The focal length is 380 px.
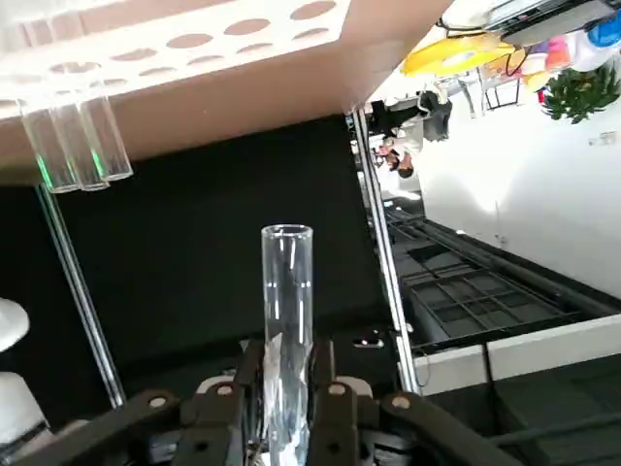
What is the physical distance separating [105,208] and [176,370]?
680 millimetres

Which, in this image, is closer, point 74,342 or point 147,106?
point 147,106

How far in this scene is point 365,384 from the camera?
0.406 feet

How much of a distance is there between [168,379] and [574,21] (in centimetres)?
160.6

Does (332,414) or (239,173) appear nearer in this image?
(332,414)

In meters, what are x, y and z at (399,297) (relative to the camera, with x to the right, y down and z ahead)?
(0.330, 0.225, 1.429)

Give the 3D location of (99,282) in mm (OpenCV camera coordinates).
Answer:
(-814, 167, 1431)

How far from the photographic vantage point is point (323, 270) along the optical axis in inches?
56.16

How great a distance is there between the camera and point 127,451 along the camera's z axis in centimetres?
9.4

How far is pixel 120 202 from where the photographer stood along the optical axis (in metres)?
1.394

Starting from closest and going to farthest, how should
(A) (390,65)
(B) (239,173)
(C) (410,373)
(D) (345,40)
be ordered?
(D) (345,40)
(A) (390,65)
(B) (239,173)
(C) (410,373)

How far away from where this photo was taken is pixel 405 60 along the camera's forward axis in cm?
74.8

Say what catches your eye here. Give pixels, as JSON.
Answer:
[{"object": "clear glass test tube", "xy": [287, 311]}]

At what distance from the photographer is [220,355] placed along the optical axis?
1.468 meters

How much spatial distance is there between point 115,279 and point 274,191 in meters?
0.693

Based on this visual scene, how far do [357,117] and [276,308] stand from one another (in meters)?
1.278

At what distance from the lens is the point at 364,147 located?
4.392ft

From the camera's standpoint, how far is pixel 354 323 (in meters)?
1.453
